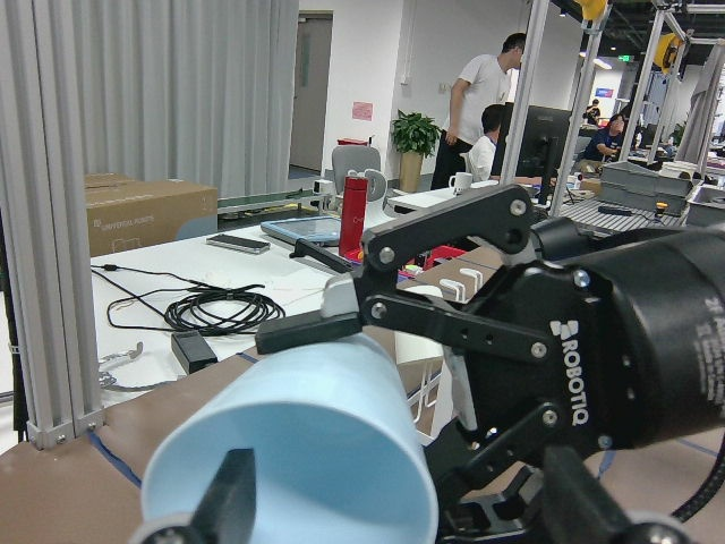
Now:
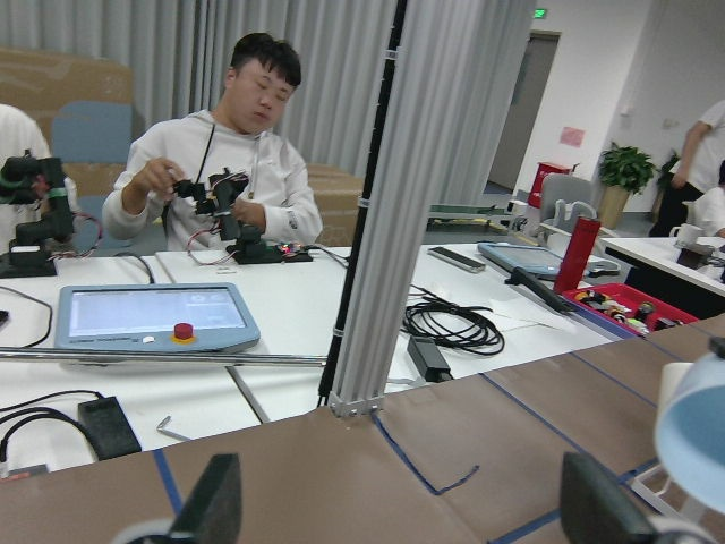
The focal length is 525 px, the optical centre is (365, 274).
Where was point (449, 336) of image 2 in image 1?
[221, 323]
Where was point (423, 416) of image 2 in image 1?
[160, 418]
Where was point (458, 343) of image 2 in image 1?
[232, 329]
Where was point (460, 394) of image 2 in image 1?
[211, 382]
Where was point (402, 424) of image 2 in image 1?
[132, 434]
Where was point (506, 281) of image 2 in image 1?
[291, 255]
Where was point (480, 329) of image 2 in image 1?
[257, 307]
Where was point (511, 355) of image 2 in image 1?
hidden
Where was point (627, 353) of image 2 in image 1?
hidden
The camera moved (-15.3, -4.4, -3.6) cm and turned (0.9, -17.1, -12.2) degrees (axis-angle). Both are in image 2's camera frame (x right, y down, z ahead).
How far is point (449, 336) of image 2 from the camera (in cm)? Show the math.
Match in image 1: (221, 323)
Lens distortion: small
Without the rotation = (221, 323) rotated by (-0.9, 17.1, 12.2) degrees = (372, 315)
Parallax in x = 372 − 449 = -77 px
Pixels from centre = 372 − 365 = 7 px
Depth = (focal length × move right − pixels from centre × move ahead) ÷ parallax = (525 × (-15.3) − 7 × (-3.6)) ÷ (-77) = (-8032.5 − (-25.2)) ÷ (-77) = -8007.3 ÷ (-77) = 104.0 cm
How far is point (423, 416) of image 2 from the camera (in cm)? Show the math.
Match in image 1: (160, 418)
Lens distortion: small
Without the rotation = (160, 418) rotated by (-0.9, 17.1, 12.2) degrees = (300, 389)
Parallax in x = 300 − 423 = -123 px
Pixels from centre = 300 − 365 = -65 px
Depth = (focal length × move right − pixels from centre × move ahead) ÷ parallax = (525 × (-15.3) − (-65) × (-3.6)) ÷ (-123) = (-8032.5 − 234) ÷ (-123) = -8266.5 ÷ (-123) = 67.2 cm
